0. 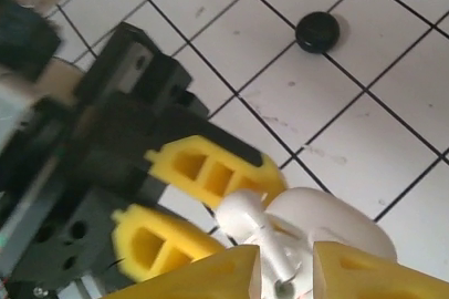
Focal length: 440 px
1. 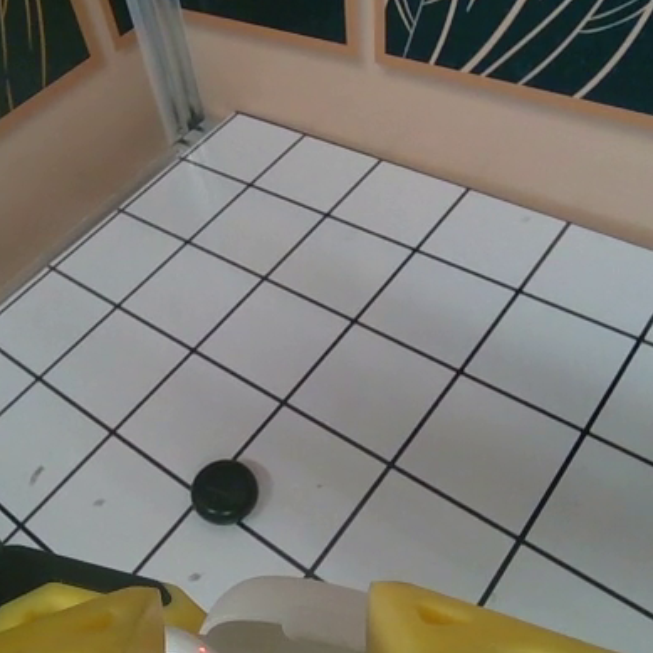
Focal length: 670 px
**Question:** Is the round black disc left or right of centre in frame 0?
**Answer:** Right

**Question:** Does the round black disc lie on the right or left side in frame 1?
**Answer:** Left

